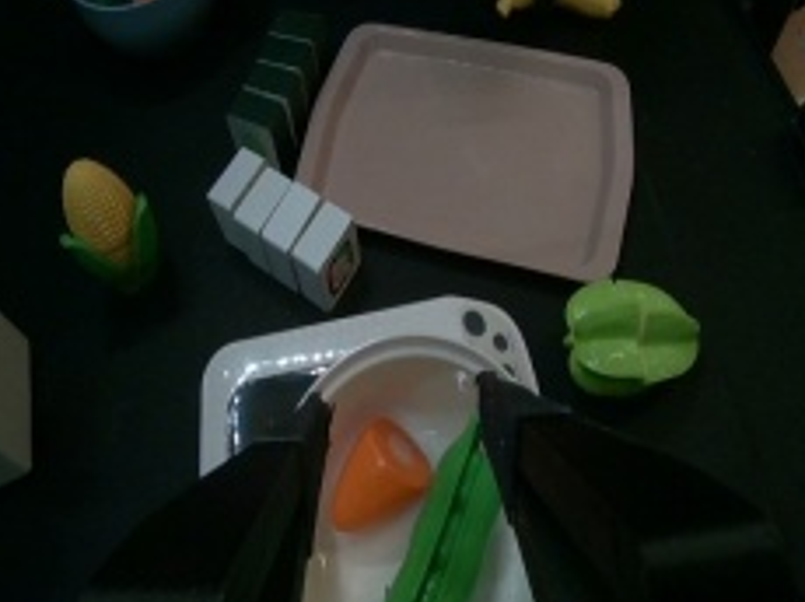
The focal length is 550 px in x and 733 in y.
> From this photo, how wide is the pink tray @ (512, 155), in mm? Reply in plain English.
The span of the pink tray @ (512, 155) from edge to edge is 139 millimetres.
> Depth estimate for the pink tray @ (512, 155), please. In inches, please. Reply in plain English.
The camera is separated from the pink tray @ (512, 155) by 14.7 inches.
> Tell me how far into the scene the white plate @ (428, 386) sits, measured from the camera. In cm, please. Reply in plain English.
Measured from the camera, the white plate @ (428, 386) is 25.7 centimetres away.
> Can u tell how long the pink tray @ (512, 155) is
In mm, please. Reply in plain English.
Based on the photo, the length of the pink tray @ (512, 155) is estimated at 218 millimetres.
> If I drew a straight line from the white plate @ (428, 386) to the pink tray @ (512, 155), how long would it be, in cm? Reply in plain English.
The estimated distance from the pink tray @ (512, 155) to the white plate @ (428, 386) is 17.1 centimetres.
